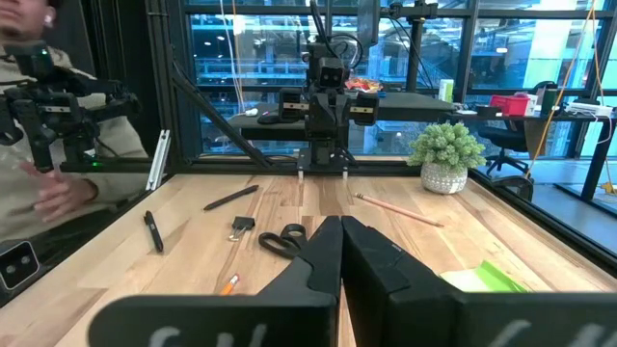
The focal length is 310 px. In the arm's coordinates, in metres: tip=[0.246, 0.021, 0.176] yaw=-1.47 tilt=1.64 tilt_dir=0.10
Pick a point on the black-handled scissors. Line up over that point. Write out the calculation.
Black-handled scissors: pixel (285, 244)
Spot straight below the gripper: below the image
Error right in the image ≈ -0.055 m
Error up in the image ≈ 0.304 m
Image right, in the arm's axes = (cos(yaw), sin(yaw)) = (cos(-1.47), sin(-1.47)) = (0.101, -0.995)
Image up, in the arm's axes = (-sin(yaw), cos(yaw)) = (0.995, 0.101)
Move = error right × image right + error up × image up = -0.055 × (0.101, -0.995) + 0.304 × (0.995, 0.101) = (0.297, 0.085) m
Target = tip + move = (0.246, 0.021) + (0.297, 0.085) = (0.543, 0.106) m
Distance to move = √(0.297² + 0.085²) = 0.309 m
Lined up before moving (within 0.02 m)? 0.309 ≥ 0.02, so no
